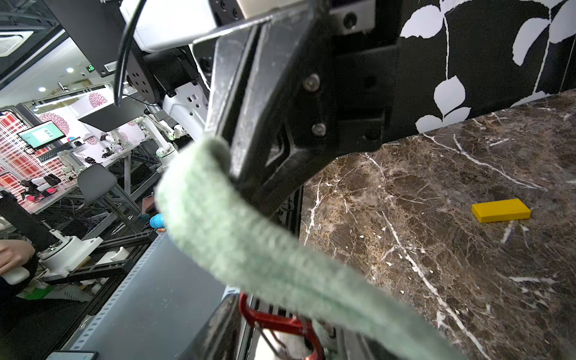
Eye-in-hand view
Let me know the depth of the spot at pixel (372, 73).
84 millimeters
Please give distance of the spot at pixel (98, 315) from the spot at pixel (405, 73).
984 millimeters
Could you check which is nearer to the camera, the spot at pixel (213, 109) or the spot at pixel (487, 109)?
the spot at pixel (213, 109)
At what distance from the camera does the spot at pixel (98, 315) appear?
504 millimeters
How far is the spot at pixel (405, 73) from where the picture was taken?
542 millimeters
